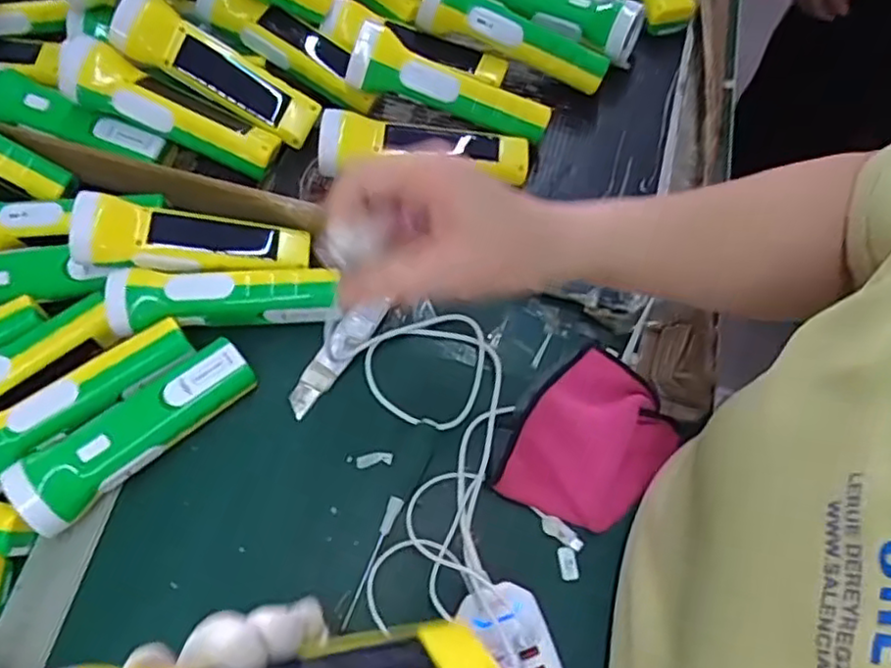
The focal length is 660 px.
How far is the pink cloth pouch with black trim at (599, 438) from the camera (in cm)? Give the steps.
Endpoints: (619, 358), (511, 501)
Physical span: about 12.2 cm
Apparent span = sqrt((619 - 511)^2 + (501 - 358)^2) = 179 px
Depth = focal length * physical span / apparent span = 660 * 12.2 / 179 = 45.0 cm
